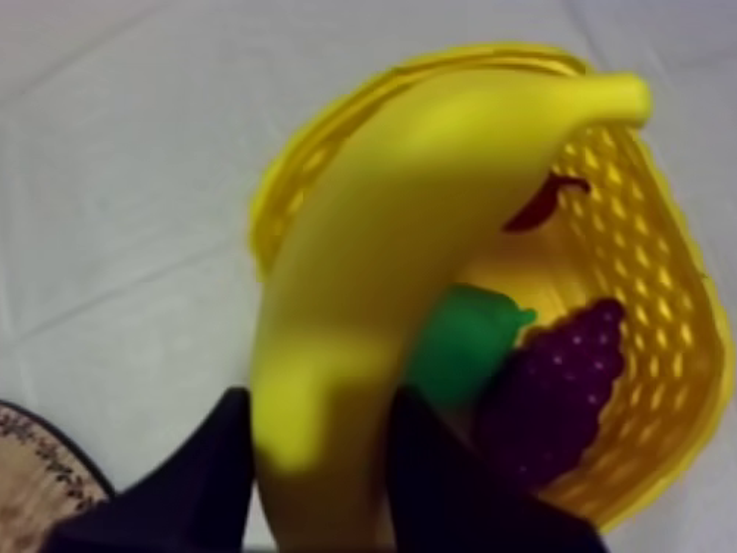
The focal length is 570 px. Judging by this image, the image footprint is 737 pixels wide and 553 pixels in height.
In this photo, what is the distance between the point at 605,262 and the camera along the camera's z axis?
300mm

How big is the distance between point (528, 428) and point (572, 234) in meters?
0.118

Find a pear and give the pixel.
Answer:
[465,339]

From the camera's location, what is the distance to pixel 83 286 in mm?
369

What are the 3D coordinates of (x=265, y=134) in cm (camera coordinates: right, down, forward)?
(-6.8, -9.4, 36.6)

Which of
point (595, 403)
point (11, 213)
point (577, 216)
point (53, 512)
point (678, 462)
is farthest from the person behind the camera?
point (11, 213)

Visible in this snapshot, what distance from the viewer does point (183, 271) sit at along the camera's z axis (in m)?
0.360

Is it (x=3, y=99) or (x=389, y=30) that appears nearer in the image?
(x=389, y=30)

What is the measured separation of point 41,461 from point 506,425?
0.314 m

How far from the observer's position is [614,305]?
0.280m

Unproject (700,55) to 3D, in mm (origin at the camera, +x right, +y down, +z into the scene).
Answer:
(237, -156, 334)

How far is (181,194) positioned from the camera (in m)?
0.368

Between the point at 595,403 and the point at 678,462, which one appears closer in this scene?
the point at 678,462

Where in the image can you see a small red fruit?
(545, 199)

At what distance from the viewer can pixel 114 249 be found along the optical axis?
0.369 meters

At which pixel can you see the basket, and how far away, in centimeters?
(700, 368), 22.7 centimeters

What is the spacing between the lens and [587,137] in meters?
0.270

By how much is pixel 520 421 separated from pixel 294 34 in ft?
0.961

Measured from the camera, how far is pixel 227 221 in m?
0.361

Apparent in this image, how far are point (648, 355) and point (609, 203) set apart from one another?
8.1 centimetres
